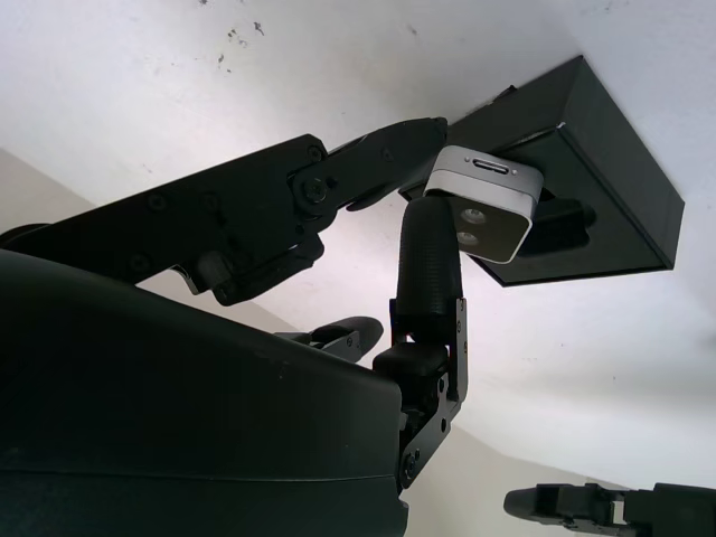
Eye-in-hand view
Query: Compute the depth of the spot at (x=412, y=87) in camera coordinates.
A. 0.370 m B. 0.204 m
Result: B
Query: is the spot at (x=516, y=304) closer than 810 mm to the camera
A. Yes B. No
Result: A
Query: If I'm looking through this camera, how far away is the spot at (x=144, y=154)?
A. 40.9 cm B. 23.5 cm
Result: A
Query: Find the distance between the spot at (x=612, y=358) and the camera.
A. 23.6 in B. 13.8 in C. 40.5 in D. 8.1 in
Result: B
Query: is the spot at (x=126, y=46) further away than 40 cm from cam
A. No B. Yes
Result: A
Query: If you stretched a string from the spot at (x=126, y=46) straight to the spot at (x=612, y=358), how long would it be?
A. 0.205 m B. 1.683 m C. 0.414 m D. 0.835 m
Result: C
